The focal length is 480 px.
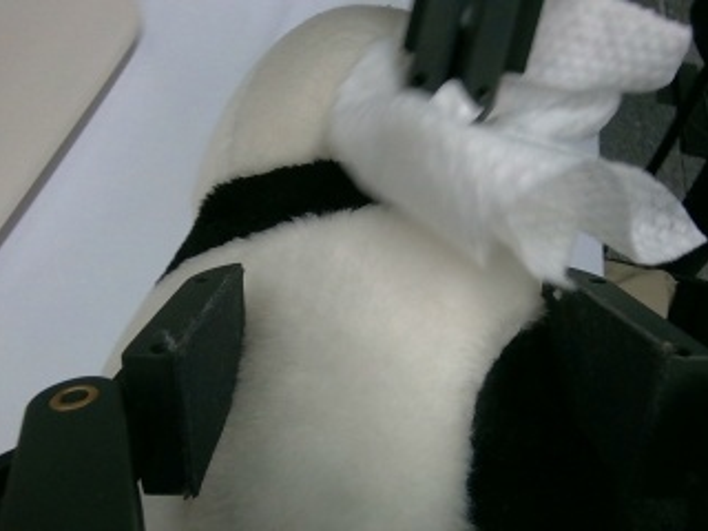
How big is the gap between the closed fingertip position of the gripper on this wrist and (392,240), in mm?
15

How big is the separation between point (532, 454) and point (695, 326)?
0.340 m

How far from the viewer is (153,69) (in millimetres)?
298

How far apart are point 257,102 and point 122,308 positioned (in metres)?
0.137

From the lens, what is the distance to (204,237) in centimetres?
12.6

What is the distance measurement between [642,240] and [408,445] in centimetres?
6.7

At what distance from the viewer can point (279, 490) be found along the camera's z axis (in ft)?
0.352

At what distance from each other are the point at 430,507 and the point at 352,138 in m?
0.089

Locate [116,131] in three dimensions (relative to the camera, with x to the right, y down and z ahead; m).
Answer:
(-0.138, -0.078, 0.276)

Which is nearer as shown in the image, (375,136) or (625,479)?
(625,479)

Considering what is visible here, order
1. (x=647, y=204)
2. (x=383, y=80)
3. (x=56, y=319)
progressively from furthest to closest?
(x=56, y=319) > (x=383, y=80) > (x=647, y=204)

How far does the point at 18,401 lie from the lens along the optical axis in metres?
0.208

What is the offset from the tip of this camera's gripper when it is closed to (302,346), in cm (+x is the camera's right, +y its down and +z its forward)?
(-2.1, 1.2, 0.3)

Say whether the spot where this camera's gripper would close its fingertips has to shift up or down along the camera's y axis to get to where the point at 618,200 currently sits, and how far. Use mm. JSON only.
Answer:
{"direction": "up", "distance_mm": 21}

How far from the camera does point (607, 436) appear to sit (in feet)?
0.259

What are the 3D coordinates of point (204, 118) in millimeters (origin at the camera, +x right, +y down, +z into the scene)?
(-89, -87, 284)

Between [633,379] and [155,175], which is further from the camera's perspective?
[155,175]

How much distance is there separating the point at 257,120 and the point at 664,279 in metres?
0.369

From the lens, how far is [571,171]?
96 mm

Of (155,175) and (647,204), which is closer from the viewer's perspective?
(647,204)

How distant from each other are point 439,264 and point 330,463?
52mm

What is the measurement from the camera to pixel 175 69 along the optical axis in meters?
0.299

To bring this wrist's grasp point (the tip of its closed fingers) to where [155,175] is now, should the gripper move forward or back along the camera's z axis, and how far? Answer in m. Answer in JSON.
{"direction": "forward", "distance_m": 0.151}

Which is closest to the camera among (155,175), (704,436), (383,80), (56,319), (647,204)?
(704,436)

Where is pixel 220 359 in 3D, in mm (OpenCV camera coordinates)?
(-24, 17, 85)

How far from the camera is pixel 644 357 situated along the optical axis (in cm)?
7.0

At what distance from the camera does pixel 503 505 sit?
103mm
